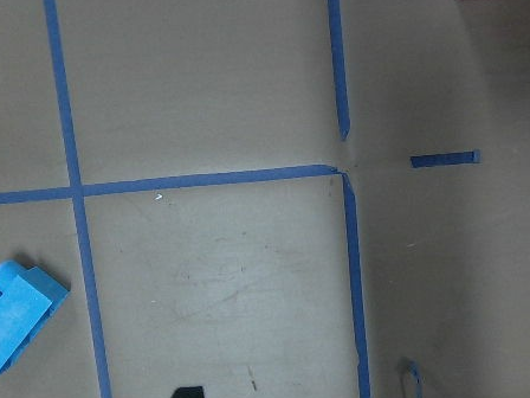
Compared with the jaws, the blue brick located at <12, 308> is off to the left.
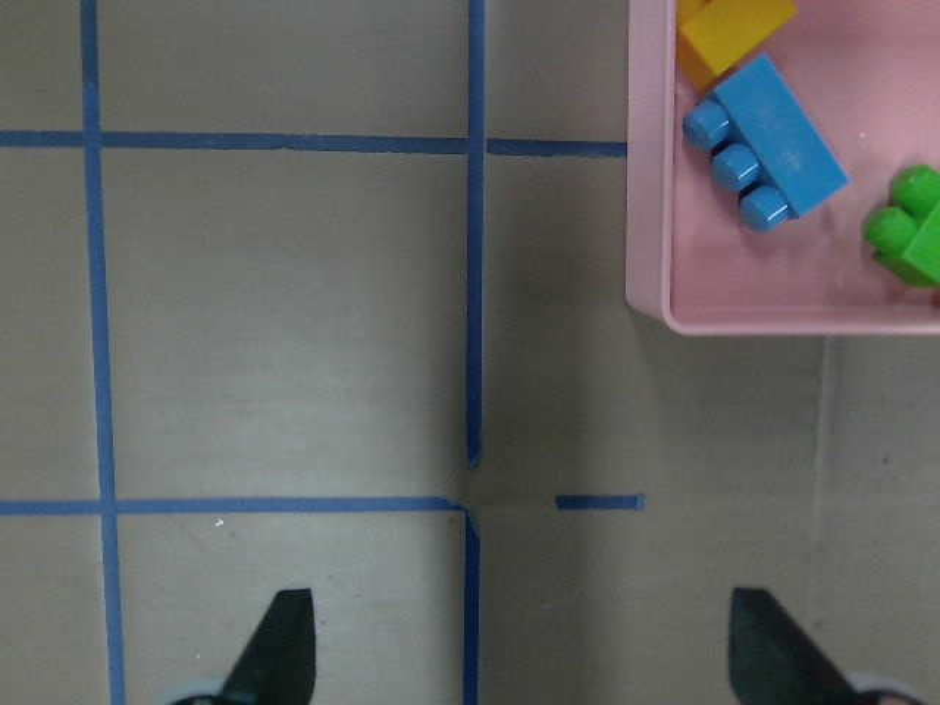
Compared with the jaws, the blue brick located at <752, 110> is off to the right.
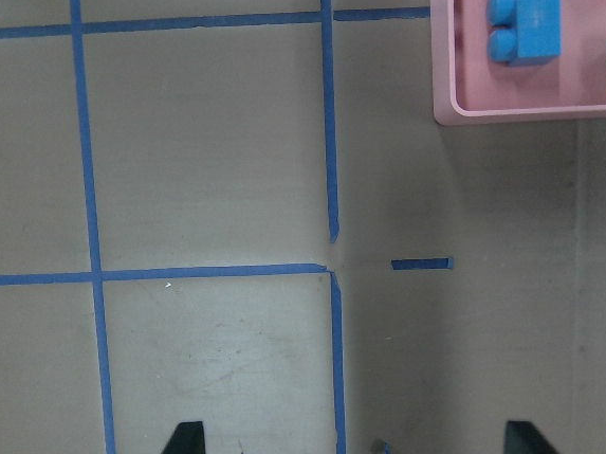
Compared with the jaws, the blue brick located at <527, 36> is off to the right.
